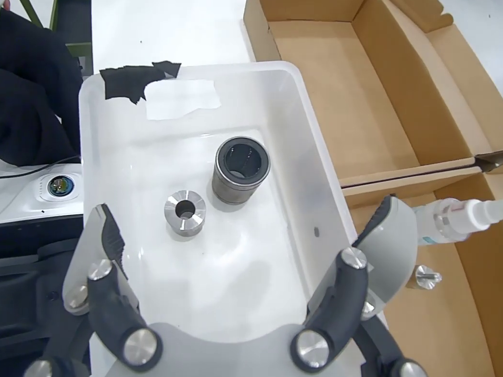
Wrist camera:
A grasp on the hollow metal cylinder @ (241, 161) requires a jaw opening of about 49 mm.
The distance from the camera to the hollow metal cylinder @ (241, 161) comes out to 238 mm.
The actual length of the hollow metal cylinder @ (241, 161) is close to 73 mm.
